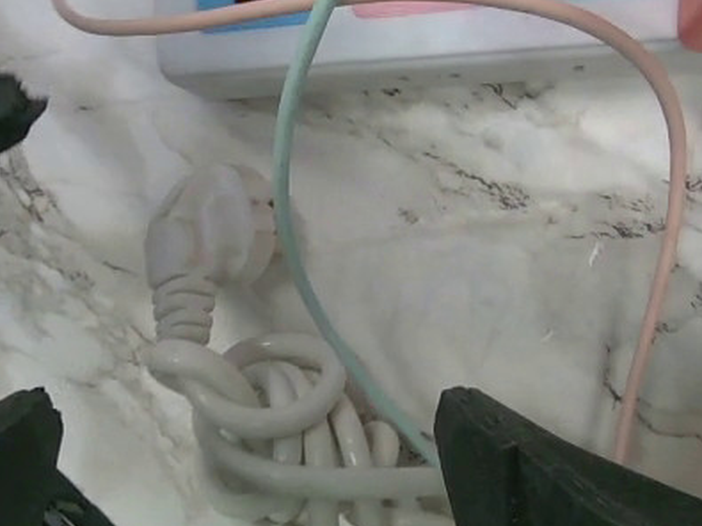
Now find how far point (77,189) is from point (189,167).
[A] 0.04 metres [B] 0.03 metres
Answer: A
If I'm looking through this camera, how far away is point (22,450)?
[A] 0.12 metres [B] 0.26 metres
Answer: A
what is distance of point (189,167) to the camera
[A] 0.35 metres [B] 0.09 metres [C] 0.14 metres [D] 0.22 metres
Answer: D
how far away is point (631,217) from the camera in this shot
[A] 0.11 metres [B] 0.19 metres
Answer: B
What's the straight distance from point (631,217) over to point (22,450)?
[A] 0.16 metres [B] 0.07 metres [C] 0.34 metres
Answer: A
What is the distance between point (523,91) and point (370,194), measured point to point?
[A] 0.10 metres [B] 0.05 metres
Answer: B
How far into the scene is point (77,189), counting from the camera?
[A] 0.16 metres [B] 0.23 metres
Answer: B
